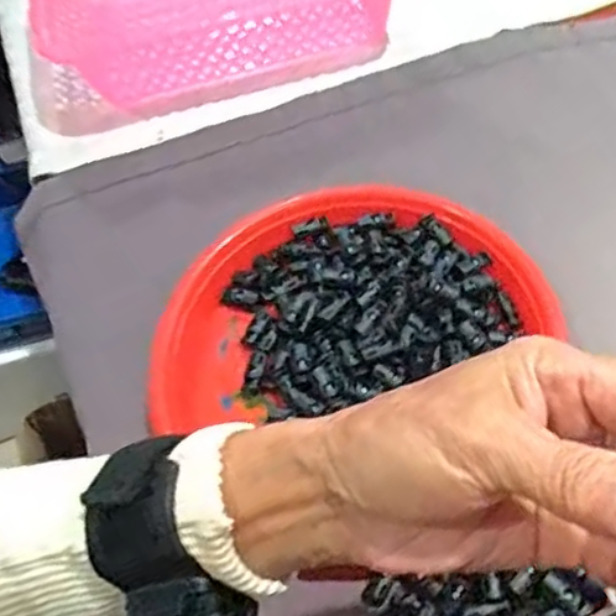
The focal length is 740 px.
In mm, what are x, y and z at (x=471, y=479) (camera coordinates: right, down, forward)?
(45, 46, 200)

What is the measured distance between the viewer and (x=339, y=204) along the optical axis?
54.1cm

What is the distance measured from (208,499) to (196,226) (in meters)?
0.396

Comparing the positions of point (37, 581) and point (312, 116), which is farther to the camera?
point (312, 116)

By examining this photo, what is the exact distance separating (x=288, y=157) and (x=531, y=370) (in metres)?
0.425

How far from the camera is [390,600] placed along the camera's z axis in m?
0.414

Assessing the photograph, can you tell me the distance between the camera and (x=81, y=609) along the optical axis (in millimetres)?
299

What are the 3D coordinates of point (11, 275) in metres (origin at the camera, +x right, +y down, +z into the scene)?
(-0.362, -0.043, 0.974)

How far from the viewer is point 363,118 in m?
0.614

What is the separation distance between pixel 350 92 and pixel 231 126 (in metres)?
0.105

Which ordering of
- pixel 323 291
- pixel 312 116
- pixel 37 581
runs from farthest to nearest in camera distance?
pixel 312 116, pixel 323 291, pixel 37 581

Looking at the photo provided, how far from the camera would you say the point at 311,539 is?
25.2cm

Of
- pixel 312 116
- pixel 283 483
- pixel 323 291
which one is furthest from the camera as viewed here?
pixel 312 116

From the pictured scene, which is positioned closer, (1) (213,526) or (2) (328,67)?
(1) (213,526)

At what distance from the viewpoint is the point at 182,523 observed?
257 mm

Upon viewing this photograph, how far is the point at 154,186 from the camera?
612 mm

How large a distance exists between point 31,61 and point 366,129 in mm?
321

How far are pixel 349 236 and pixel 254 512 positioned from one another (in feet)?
1.005

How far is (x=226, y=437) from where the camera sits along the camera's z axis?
27.2 centimetres

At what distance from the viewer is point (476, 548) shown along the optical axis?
23.2 cm

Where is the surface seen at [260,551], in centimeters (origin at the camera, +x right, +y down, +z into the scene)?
(-1.5, 8.2, 26.2)

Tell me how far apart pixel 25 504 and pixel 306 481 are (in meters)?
0.123
